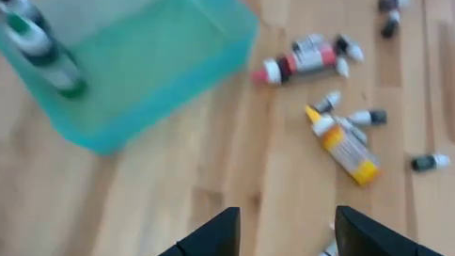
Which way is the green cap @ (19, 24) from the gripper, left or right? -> Left.
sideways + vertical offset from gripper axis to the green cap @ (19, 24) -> Left: 24.8 cm, up: 8.7 cm.
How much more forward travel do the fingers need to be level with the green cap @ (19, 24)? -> 22.6 cm.
